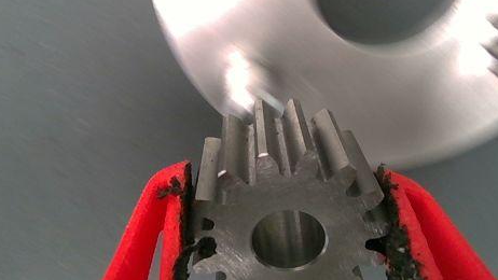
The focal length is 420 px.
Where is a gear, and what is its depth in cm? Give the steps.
Pixel: (289, 194)
Endpoints: (195, 194), (385, 220)
Size in the image = √((385 - 195)² + (220 - 194)²) = 192 px
True size ≈ 3.7 cm
Distance = focal length × true size / size in the image = 420 × 3.7 / 192 = 8.1 cm
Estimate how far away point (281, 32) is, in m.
0.129
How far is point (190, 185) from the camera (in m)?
0.088
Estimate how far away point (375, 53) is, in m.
0.134
